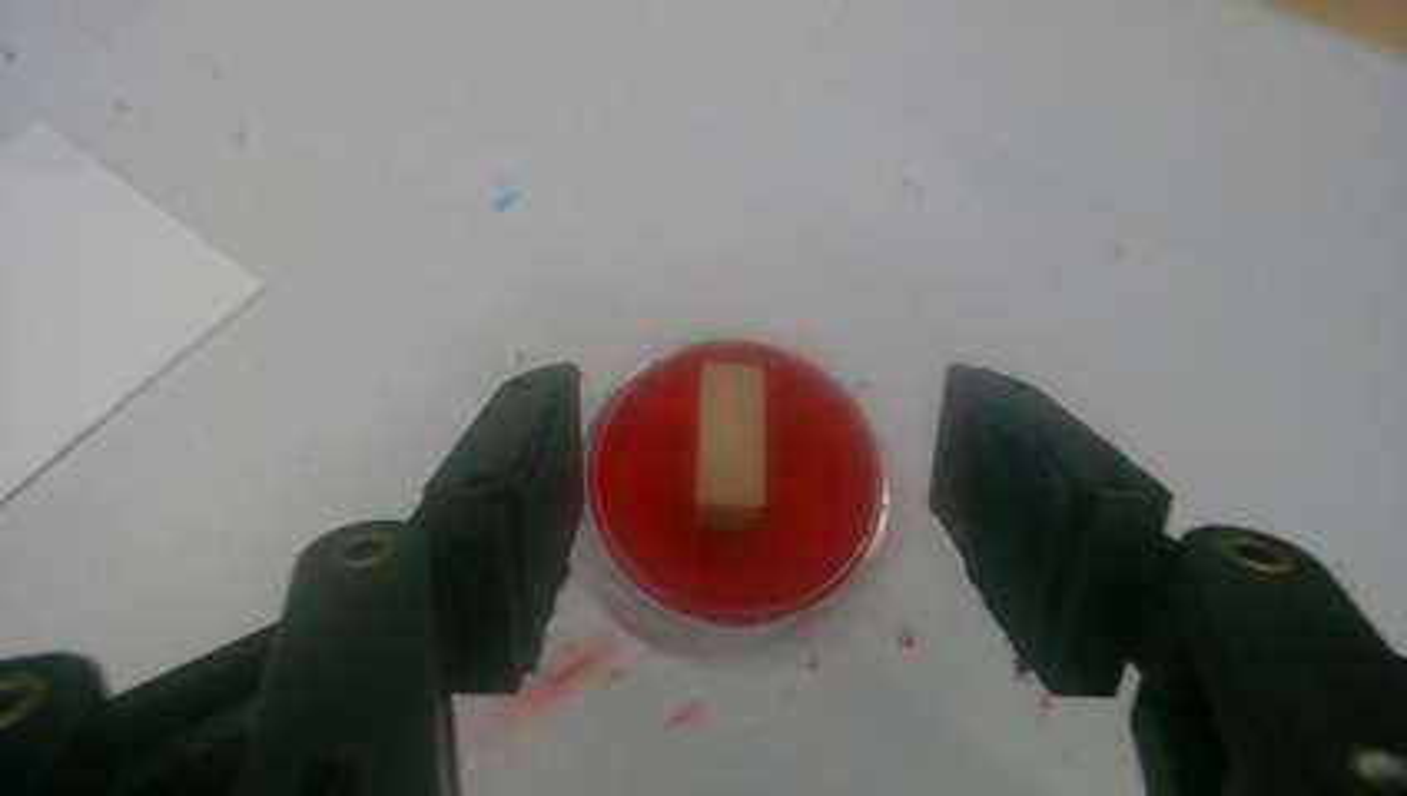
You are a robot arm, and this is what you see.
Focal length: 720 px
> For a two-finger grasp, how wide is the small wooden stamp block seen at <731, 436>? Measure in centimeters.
About 1.5 cm
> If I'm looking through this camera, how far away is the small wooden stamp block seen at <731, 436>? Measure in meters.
About 0.165 m
